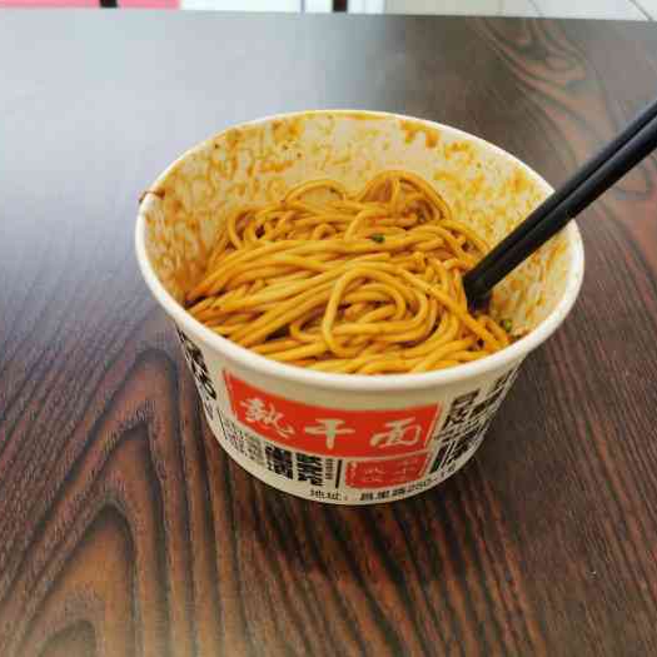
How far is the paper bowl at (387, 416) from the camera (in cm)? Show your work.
Edge pixels: (134, 253), (585, 253)
Physical size ≈ 17.2 cm
Size in pixels = 585 - 134 = 451 px
Focal length ≈ 680 px
Depth = focal length · physical size / size in pixels = 680 · 17.2 / 451 = 25.9 cm
